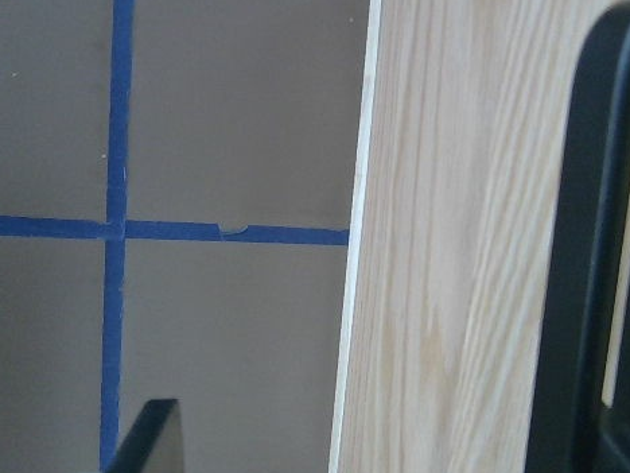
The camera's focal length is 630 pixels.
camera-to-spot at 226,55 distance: 33 cm
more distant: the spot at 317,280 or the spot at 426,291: the spot at 317,280
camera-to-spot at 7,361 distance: 33 cm
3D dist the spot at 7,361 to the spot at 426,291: 22 cm
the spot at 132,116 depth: 32 cm
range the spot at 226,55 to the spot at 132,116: 6 cm
